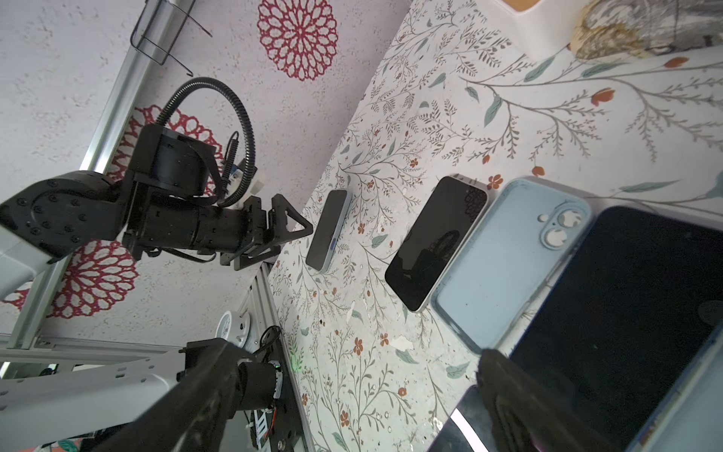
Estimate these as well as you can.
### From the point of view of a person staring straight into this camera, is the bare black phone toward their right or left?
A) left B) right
A)

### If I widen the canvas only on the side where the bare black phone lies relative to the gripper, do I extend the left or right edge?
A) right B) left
A)

